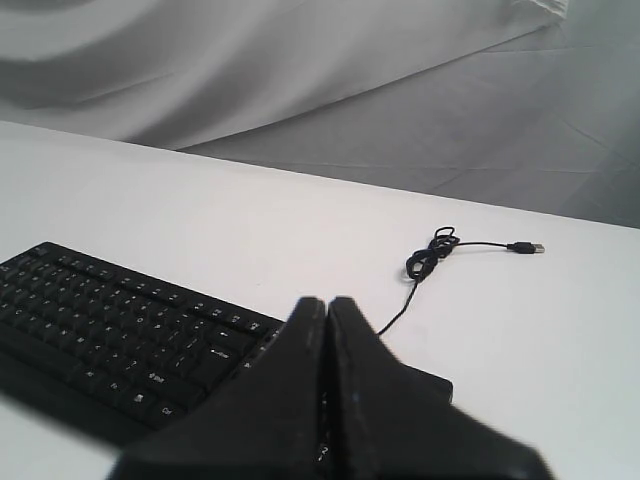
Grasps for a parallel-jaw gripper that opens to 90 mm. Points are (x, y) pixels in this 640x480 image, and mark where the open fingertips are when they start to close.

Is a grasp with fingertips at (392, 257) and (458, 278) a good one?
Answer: Yes

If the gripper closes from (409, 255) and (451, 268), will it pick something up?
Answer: Yes

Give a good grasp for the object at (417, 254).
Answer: [[404, 257], [450, 276]]

